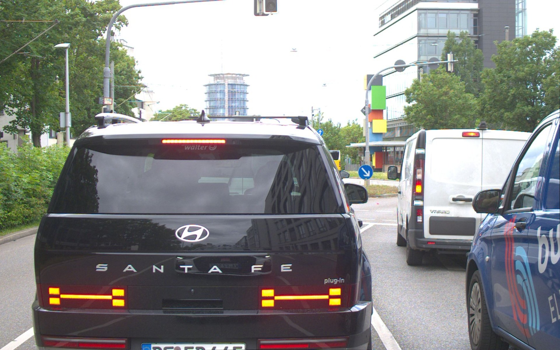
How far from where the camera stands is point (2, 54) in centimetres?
4090

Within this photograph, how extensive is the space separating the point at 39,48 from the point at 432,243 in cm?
3273

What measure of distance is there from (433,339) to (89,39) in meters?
51.3

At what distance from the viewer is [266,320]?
4886 millimetres

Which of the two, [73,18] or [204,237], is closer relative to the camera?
[204,237]

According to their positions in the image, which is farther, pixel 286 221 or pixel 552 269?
pixel 552 269

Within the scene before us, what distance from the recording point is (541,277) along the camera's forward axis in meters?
5.89

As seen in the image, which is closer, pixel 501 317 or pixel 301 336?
pixel 301 336

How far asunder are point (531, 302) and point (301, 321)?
6.42ft

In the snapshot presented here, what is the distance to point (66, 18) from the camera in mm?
46603

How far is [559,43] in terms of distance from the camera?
64999 millimetres

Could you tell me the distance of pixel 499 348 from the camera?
23.6 feet

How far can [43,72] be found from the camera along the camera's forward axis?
165ft

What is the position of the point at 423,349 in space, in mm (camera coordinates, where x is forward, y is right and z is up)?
(7998, 1159, -1415)

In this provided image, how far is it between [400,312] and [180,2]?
65.8 feet

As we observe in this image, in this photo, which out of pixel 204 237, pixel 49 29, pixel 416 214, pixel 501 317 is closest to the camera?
pixel 204 237

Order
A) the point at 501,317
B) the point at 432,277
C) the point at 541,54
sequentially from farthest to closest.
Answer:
the point at 541,54 > the point at 432,277 > the point at 501,317

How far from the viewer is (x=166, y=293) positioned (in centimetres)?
488

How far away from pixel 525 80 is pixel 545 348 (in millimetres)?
61667

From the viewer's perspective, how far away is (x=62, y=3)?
5041cm

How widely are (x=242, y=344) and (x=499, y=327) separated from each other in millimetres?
2879

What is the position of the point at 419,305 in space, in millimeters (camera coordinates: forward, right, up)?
(10426, 1474, -1393)

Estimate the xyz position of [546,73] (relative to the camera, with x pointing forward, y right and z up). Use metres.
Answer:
(64.24, 17.24, 6.27)
